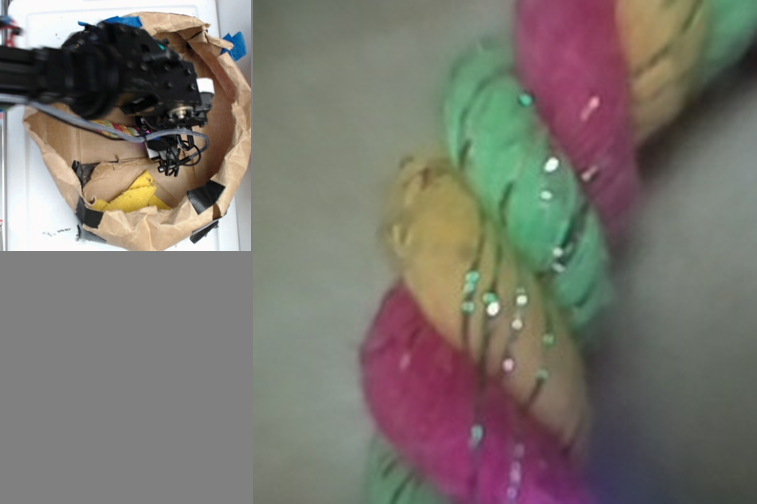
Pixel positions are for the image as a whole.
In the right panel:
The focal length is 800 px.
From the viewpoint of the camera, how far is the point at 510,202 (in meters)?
0.072

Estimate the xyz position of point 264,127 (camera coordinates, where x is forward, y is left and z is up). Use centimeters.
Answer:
(8.5, 2.5, 1.3)

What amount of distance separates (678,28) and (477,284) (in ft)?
0.094

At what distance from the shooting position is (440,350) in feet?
0.228

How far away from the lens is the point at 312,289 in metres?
0.083

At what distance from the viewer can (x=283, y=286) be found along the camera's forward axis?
83 millimetres

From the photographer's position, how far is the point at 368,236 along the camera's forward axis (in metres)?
0.083

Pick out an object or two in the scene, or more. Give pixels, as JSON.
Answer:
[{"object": "multicolored rope", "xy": [494, 461]}]

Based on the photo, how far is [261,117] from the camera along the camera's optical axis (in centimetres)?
8.5

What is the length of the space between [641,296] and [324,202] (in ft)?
0.112

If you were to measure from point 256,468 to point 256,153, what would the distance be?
0.033 meters

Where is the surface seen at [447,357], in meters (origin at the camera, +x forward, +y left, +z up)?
(0.069, 0.005, -0.009)

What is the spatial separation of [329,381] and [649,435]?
0.033 metres

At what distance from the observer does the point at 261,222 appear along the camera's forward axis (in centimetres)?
8.4

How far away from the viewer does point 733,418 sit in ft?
0.262
